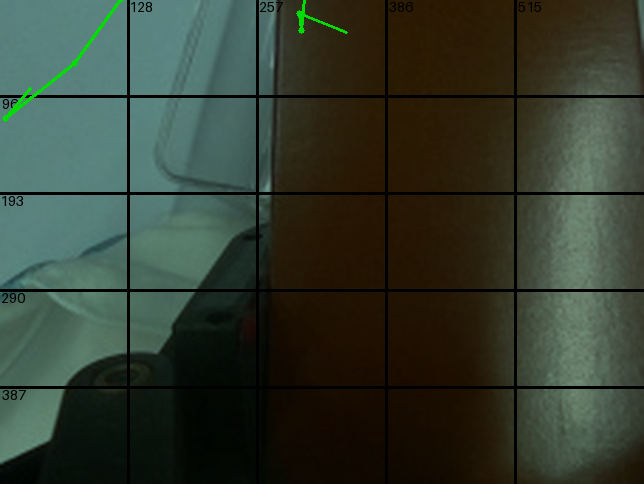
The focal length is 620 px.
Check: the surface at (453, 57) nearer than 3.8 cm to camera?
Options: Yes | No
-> No
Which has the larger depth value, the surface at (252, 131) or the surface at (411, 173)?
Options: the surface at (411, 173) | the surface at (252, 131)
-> the surface at (252, 131)
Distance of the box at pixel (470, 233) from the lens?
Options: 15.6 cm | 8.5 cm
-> 8.5 cm
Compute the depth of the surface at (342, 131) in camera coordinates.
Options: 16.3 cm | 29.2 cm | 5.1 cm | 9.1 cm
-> 9.1 cm
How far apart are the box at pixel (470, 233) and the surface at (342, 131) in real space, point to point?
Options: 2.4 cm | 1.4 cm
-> 2.4 cm
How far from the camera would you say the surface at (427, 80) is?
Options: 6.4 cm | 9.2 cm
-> 9.2 cm
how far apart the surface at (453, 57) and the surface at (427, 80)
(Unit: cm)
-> 0.5 cm.
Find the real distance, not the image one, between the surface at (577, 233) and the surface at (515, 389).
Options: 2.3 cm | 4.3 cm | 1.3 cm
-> 2.3 cm
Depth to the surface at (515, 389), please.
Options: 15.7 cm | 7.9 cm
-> 7.9 cm
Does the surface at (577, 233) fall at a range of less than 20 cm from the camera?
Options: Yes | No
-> Yes
